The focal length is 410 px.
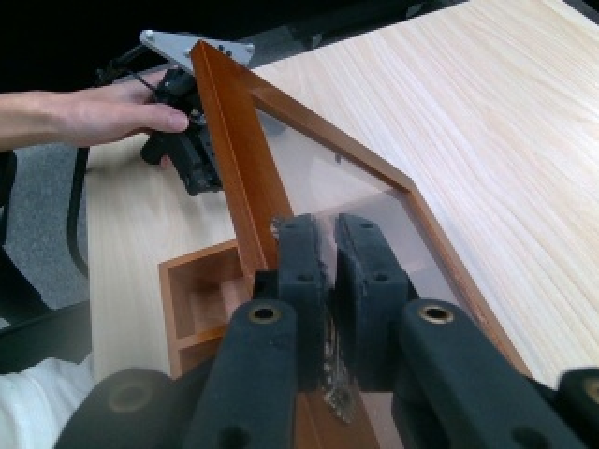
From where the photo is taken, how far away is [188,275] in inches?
12.15

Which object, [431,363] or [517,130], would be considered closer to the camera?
[431,363]

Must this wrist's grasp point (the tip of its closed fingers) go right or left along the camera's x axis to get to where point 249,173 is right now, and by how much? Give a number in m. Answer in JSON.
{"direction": "left", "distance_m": 0.025}

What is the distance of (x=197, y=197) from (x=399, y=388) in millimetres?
344

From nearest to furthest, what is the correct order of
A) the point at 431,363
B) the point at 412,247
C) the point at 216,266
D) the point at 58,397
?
1. the point at 431,363
2. the point at 412,247
3. the point at 216,266
4. the point at 58,397

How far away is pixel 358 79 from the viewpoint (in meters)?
0.467

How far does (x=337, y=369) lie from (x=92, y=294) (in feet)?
1.064

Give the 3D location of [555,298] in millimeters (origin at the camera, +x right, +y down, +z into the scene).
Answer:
(193, 56, 310)

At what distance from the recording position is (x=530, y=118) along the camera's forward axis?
0.406 meters

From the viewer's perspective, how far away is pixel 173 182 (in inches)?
16.24

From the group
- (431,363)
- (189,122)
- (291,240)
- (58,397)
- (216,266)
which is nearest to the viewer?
(431,363)

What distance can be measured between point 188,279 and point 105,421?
268 mm

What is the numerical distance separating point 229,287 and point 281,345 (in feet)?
0.923

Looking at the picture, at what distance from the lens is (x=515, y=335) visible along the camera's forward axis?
298mm

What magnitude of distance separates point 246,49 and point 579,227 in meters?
0.310

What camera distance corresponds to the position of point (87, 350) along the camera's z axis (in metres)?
0.461

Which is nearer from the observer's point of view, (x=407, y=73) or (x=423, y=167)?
(x=423, y=167)

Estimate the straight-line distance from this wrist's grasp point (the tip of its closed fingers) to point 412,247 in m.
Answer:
0.183

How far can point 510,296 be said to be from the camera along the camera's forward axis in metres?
0.314

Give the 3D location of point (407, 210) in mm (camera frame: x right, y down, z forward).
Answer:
(83, -11, 315)

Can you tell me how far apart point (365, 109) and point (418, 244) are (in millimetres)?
205

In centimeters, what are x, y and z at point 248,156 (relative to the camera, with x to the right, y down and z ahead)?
(-2.1, -2.8, 16.6)

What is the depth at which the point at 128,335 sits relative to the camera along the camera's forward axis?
330 mm

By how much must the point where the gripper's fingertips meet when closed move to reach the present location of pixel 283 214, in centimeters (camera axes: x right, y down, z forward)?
(-1.2, -1.0, 4.4)

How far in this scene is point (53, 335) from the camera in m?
0.479

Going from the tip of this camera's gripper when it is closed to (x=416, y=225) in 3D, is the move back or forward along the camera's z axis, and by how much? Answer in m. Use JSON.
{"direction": "forward", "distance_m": 0.195}
